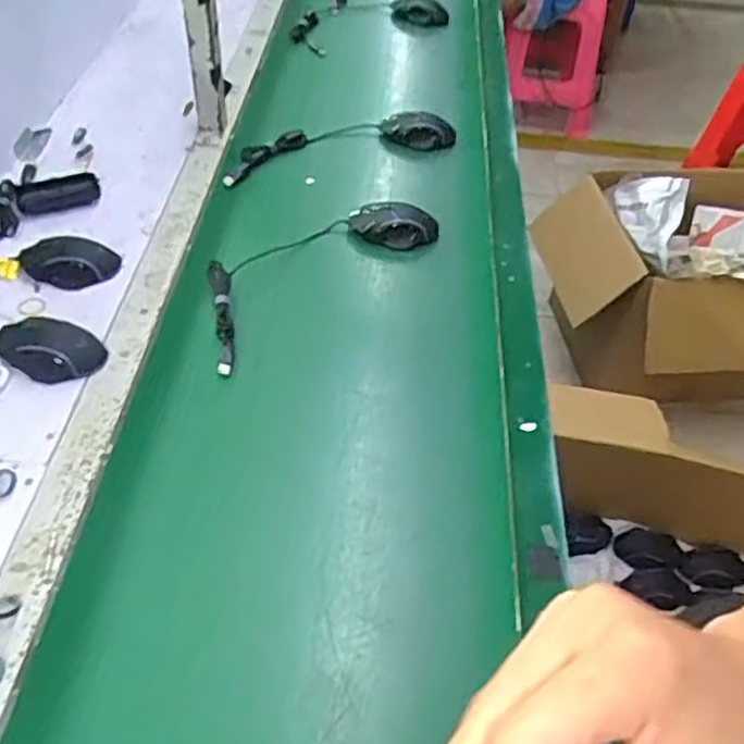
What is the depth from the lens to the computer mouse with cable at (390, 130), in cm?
111.8
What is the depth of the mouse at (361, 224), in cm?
92.1
